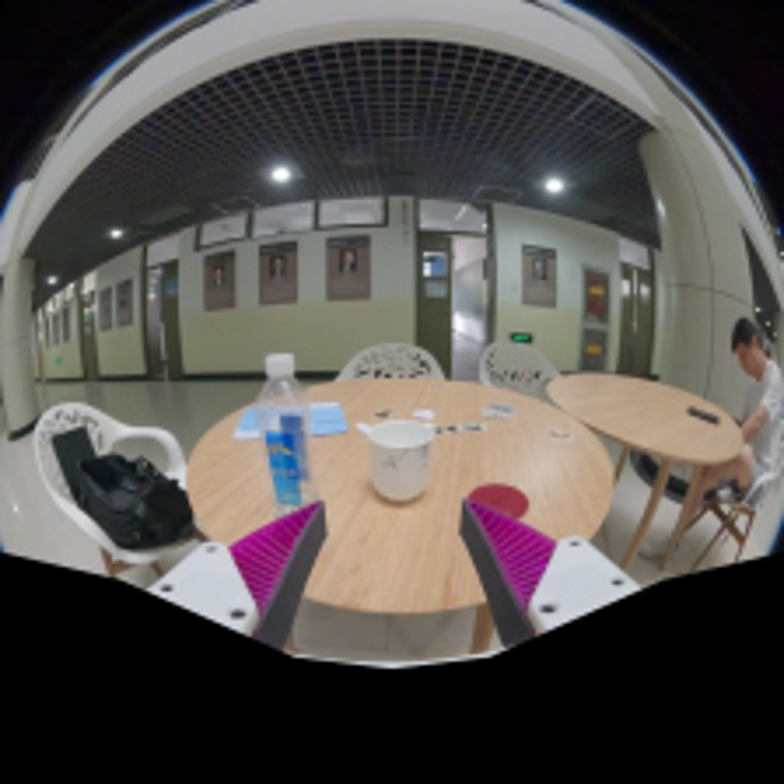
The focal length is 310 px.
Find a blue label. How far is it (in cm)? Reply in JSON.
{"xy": [285, 425], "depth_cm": 32.0}
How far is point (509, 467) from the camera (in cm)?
51.3
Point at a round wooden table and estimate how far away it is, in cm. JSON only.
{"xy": [369, 533], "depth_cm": 36.0}
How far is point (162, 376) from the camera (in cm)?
427.0
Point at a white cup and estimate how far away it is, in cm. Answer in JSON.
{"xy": [400, 456], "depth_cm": 39.3}
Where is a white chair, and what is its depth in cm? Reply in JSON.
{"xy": [155, 449], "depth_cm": 202.5}
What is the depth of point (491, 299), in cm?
427.5
